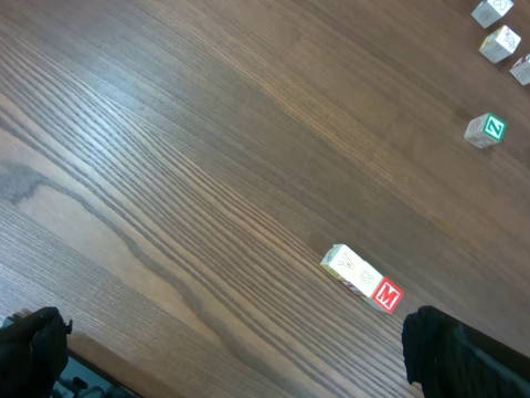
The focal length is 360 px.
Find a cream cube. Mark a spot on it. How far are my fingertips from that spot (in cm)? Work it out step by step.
Where the fingertips would meet: at (236, 326), depth ≈ 9.5 cm
Cream cube: at (498, 48), depth ≈ 48.8 cm
Ahead = object depth - fingertip depth = 48.8 - 9.5 = 39.3 cm
Right of the fingertips ≈ 35.7 cm
Down from the fingertips ≈ -24.2 cm
Total distance = √(ahead² + right² + down²) = √(39.3² + 35.7² + (-24.2)²) = 58.3 cm
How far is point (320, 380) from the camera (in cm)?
40.0
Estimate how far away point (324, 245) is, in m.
0.42
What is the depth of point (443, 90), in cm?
48.7
